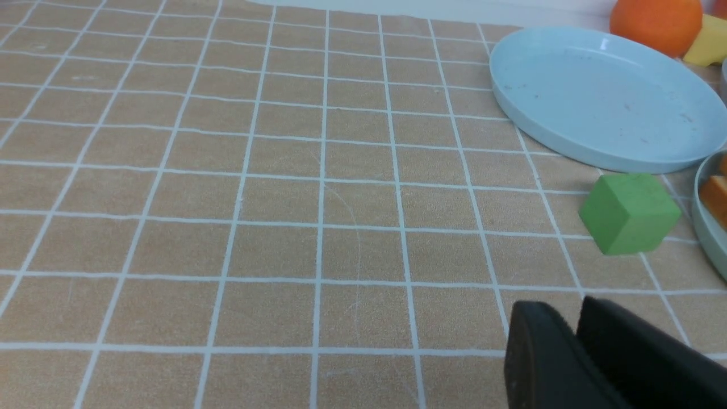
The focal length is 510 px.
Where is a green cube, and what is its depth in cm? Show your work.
Pixel: (628, 213)
Edge pixels: (600, 176), (654, 248)
Apparent size = sqrt((654 - 600)^2 + (248 - 176)^2) = 90 px
Real size ≈ 5.3 cm
Distance from the camera = focal length * real size / apparent size = 510 * 5.3 / 90 = 30.0 cm
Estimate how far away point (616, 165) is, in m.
0.347
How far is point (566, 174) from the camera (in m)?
0.346
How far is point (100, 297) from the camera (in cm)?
23.6
